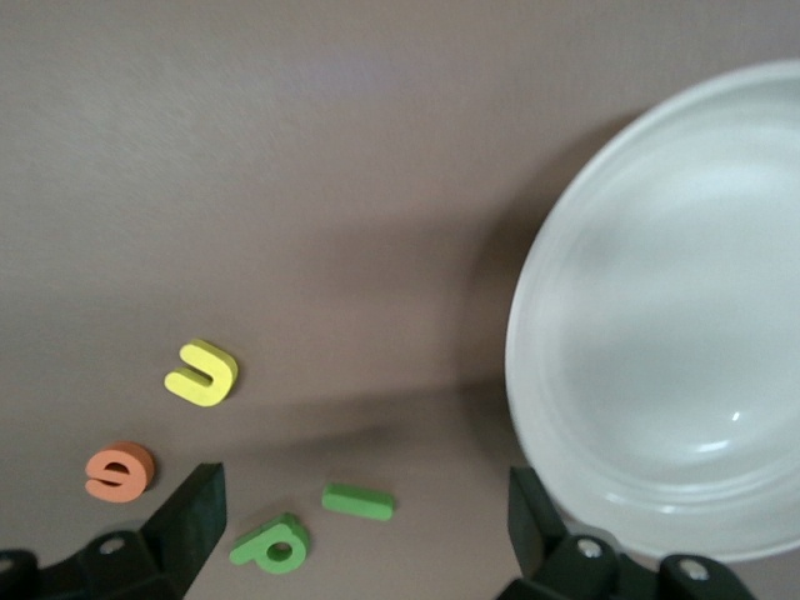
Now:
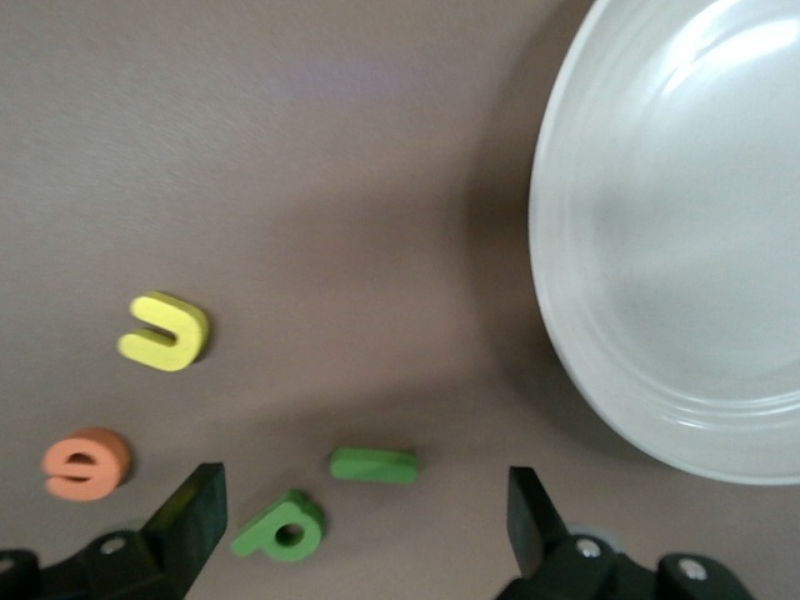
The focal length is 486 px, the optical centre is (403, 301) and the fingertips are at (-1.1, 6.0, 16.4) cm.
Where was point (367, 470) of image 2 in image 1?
[351, 505]
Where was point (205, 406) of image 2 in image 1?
[225, 436]
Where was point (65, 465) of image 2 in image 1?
[103, 471]
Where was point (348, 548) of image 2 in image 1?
[327, 569]
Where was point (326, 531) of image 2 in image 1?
[310, 552]
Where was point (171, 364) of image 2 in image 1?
[204, 400]
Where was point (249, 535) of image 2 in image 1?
[245, 547]
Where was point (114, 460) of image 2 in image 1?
[143, 471]
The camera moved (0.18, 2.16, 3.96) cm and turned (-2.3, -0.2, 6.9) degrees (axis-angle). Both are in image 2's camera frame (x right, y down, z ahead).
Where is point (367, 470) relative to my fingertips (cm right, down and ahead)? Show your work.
Match in image 1: (351, 505)
Lens distortion: small
Without the rotation = (351, 505) rotated by (2.3, 0.2, -6.9) degrees = (377, 487)
Disparity in y = 487 - 470 = 17 px
Pixels from centre = 487 - 301 = 186 px
Depth = (focal length * move down - pixels from centre * move ahead) / disparity = (486 * 2.16 - 186 * 3.96) / 17 = (1049.76 - 736.56) / 17 = 313.2 / 17 = 18.4 cm
Right of the camera = (x - centre x) * depth / focal length = (367 - 403) * 18.4 / 486 = -1.4 cm
Down from the camera = (y - centre y) * depth / focal length = (470 - 301) * 18.4 / 486 = 6.4 cm
Offset = (right, down, depth) - fingertips = (-1.4, 6.4, 18.4) - (-1.1, 6.0, 16.4) = (-0.3, 0.4, 2.0) cm
Would the fingertips close on that exact spot? no
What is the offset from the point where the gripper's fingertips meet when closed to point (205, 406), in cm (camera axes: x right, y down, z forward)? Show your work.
Match in image 1: (225, 436)
Lens distortion: small
Without the rotation = (225, 436) rotated by (2.3, 0.2, -6.9) degrees = (245, 435)
Disparity in x = 245 - 205 = 40 px
Pixels from centre = 245 - 403 = -158 px
Depth = (focal length * move right - pixels from centre * move ahead) / disparity = (486 * 0.18 - (-158) * 3.96) / 40 = (87.48 - (-625.68)) / 40 = 713.16 / 40 = 17.8 cm
Right of the camera = (x - centre x) * depth / focal length = (205 - 403) * 17.8 / 486 = -7.3 cm
Down from the camera = (y - centre y) * depth / focal length = (406 - 301) * 17.8 / 486 = 3.8 cm
Offset = (right, down, depth) - fingertips = (-7.3, 3.8, 17.8) - (-1.1, 6.0, 16.4) = (-6.2, -2.2, 1.4) cm
Would the fingertips close on that exact spot? no
